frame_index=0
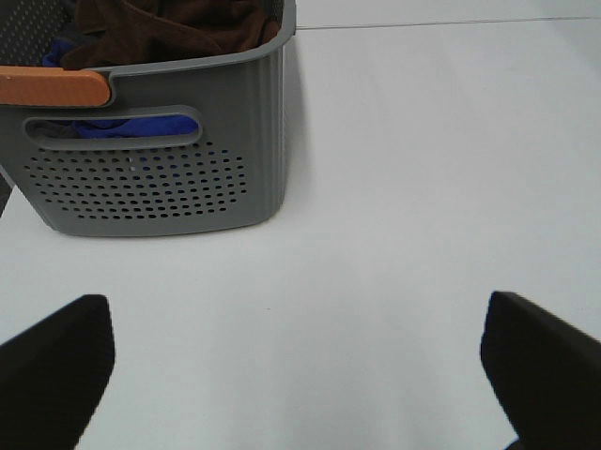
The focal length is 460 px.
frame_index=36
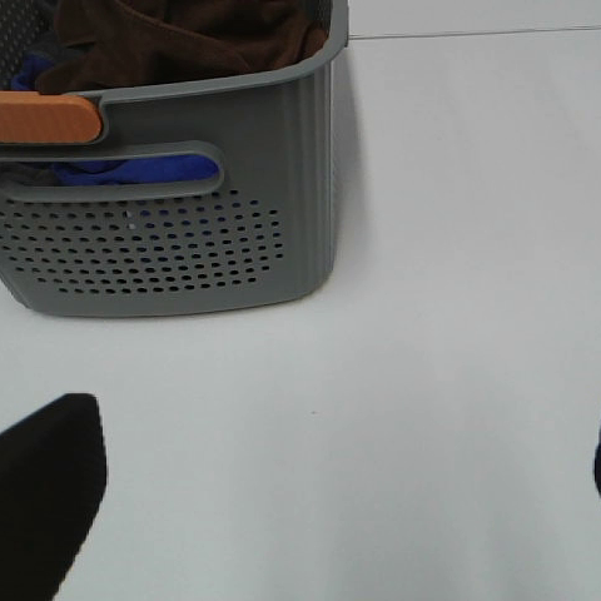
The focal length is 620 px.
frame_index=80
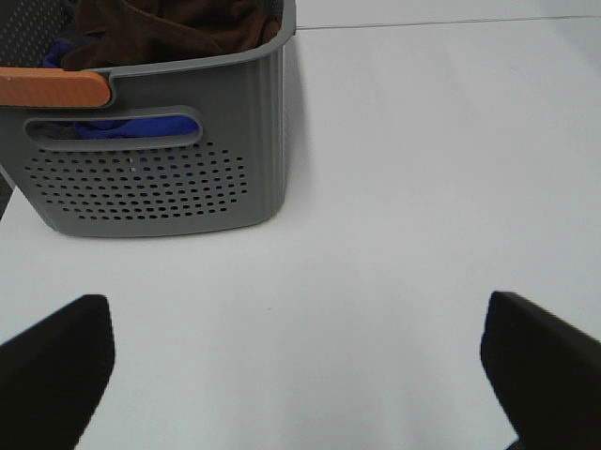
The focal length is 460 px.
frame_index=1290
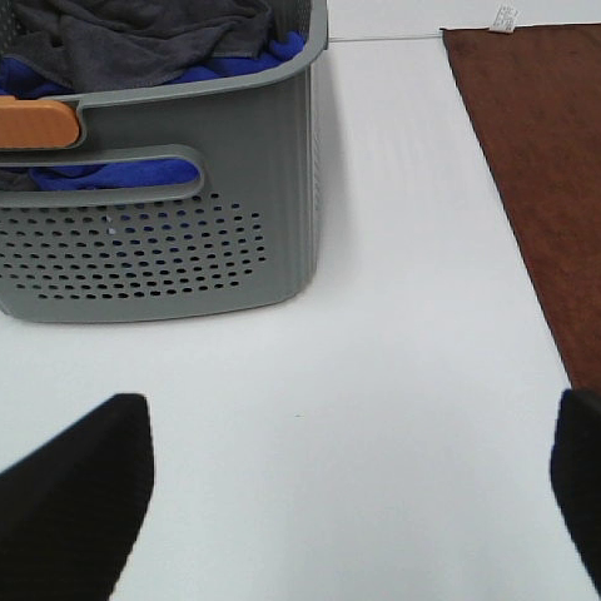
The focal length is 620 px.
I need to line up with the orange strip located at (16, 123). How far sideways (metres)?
Left by 0.149 m.
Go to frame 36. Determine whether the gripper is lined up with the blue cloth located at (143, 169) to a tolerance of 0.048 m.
Nope.
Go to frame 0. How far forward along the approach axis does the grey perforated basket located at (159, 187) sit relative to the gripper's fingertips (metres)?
0.259 m.
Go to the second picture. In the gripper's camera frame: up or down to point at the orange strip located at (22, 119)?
Up.
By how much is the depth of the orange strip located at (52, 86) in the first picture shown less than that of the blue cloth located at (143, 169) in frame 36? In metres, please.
0.053 m.
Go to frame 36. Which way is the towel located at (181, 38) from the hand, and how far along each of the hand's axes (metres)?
Left by 0.113 m / up by 0.072 m / forward by 0.358 m.
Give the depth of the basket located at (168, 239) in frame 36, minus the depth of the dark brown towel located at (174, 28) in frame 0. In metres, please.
-0.059 m.
